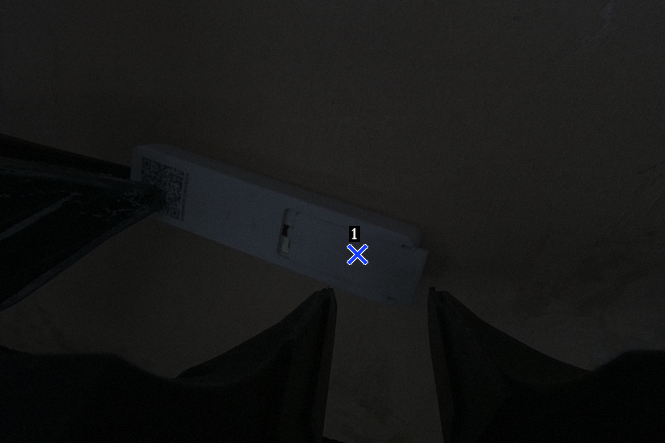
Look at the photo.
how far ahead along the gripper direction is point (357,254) 3.2 cm
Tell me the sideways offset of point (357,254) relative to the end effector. left by 1.1 cm
